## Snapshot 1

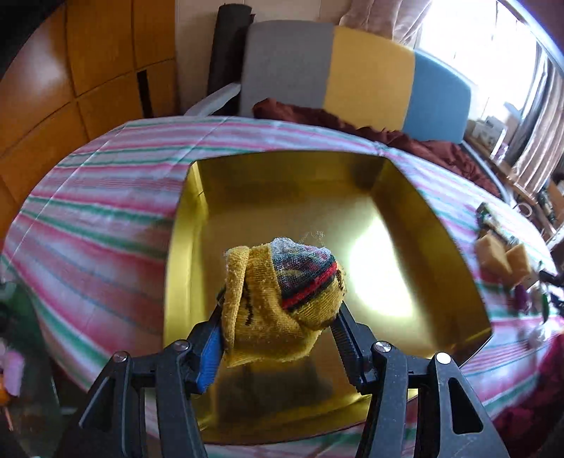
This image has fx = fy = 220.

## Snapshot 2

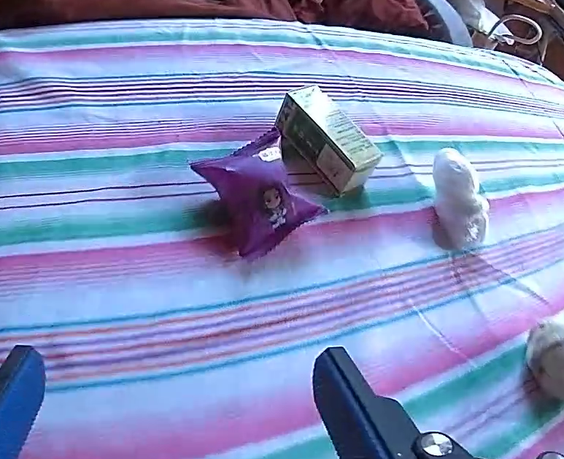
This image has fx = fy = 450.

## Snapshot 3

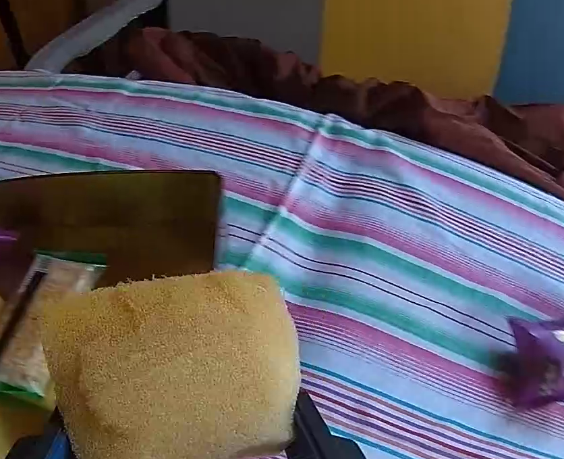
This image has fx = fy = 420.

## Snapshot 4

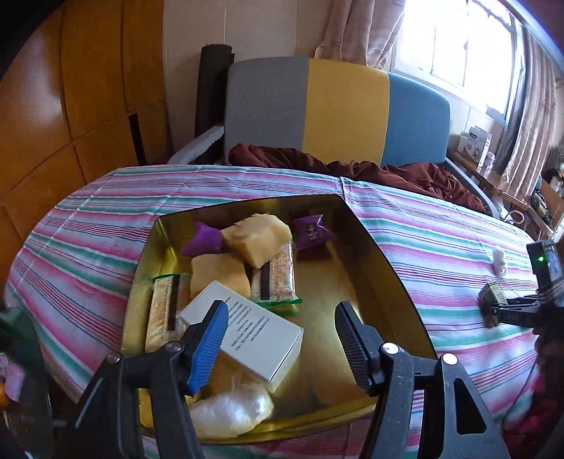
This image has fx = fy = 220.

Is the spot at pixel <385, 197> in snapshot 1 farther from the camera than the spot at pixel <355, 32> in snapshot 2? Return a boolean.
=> false
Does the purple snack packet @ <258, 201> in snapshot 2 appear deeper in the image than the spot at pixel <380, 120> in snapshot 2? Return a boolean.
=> false
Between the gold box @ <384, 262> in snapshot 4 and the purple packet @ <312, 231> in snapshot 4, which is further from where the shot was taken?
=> the purple packet
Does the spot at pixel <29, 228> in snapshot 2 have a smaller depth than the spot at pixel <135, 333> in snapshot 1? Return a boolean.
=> false
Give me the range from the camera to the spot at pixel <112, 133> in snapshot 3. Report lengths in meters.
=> about 0.383 meters
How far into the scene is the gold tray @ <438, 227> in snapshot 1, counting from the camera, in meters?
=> about 0.197 meters
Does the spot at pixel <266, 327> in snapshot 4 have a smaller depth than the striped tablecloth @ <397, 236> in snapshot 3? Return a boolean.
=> true
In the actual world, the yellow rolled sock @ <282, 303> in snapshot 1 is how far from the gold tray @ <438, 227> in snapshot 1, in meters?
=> about 0.208 meters
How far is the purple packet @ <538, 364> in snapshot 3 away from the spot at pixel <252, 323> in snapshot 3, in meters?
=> about 0.217 meters
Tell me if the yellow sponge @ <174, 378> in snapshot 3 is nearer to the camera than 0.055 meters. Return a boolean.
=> false
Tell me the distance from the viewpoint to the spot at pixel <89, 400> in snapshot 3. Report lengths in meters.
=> about 0.087 meters
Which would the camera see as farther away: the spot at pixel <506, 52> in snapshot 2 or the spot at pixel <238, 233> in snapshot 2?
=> the spot at pixel <506, 52> in snapshot 2
